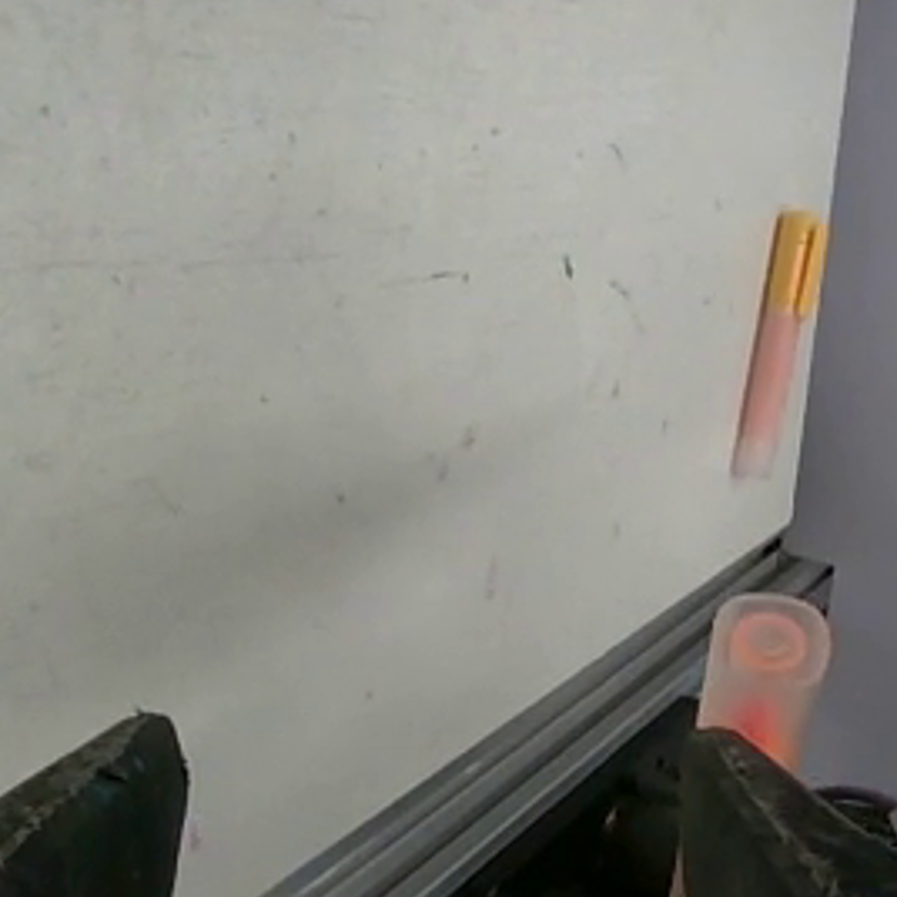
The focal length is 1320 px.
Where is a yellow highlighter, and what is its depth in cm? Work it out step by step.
Pixel: (801, 232)
Opposite edges: (756, 477), (806, 217)
Apparent span = √((806 − 756)² + (477 − 217)²) = 265 px
Actual span ≈ 11.6 cm
Distance from the camera = focal length × actual span / apparent span = 1320 × 11.6 / 265 = 57.8 cm
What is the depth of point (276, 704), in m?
0.339
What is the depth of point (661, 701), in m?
0.588
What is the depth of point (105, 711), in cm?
28.5
